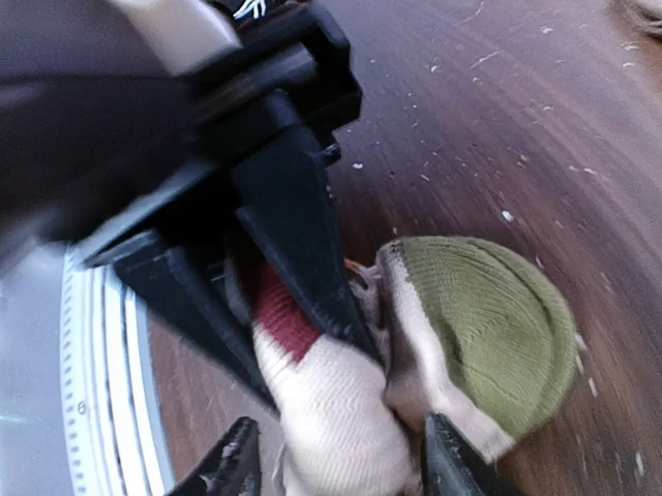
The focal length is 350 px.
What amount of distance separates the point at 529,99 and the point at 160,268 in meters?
0.160

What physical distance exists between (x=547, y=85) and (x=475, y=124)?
0.143ft

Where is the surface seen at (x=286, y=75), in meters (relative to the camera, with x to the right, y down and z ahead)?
(-0.012, -0.042, 0.079)

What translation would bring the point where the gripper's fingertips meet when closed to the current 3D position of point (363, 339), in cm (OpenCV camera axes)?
(0.6, -2.9, 0.2)

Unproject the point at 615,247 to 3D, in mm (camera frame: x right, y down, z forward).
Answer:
(101, 1, 99)

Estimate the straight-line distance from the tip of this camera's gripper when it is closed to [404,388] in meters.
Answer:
0.025

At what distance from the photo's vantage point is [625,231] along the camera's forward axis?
0.324 ft

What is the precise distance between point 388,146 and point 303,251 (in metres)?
0.095

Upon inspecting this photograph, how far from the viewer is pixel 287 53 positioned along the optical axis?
0.253 ft

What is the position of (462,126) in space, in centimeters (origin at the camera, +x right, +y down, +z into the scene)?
(5.7, -5.4, 14.5)

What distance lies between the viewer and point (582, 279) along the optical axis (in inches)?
4.01

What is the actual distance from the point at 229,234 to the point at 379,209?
0.227 feet

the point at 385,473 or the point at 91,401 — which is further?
the point at 91,401

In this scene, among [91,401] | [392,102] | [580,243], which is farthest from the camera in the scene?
[91,401]

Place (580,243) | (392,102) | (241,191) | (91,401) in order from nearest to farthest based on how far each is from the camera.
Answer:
(241,191)
(580,243)
(392,102)
(91,401)

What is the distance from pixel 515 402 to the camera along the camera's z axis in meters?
0.099

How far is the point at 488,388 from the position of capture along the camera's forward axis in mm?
105

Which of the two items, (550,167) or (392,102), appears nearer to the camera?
(550,167)

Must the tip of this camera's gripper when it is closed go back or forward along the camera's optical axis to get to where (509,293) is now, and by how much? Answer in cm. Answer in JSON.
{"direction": "forward", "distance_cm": 1.9}

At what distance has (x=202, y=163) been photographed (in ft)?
0.254

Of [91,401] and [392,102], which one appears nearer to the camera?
[392,102]

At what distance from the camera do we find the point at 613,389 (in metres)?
0.084

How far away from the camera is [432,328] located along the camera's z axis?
4.50 inches

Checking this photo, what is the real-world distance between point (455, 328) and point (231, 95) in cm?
10.1

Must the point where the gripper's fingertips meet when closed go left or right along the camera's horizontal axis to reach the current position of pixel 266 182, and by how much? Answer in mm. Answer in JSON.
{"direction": "left", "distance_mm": 18}

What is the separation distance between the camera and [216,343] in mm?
90

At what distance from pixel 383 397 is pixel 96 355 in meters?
0.227
